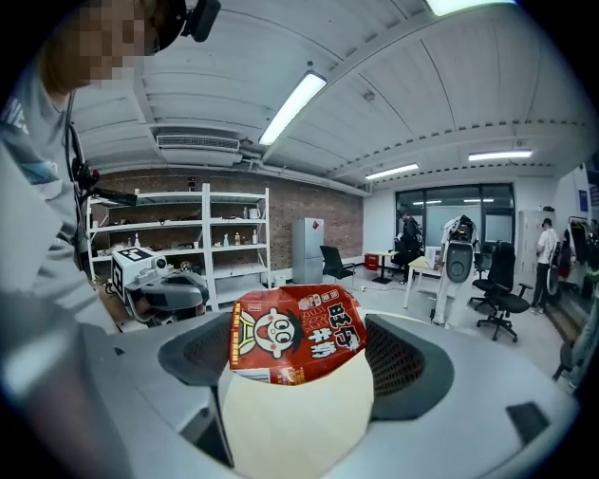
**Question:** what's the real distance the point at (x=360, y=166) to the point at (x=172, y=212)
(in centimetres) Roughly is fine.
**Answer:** Close to 412 centimetres.

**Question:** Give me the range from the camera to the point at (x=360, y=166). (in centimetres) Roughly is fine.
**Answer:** It's 312 centimetres away.

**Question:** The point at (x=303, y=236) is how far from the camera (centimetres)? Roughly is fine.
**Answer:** Roughly 306 centimetres from the viewpoint.

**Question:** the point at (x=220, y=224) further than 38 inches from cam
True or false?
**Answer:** true

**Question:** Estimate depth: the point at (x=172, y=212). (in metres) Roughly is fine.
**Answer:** Roughly 2.09 metres.

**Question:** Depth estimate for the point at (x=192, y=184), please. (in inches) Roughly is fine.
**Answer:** Close to 74 inches.

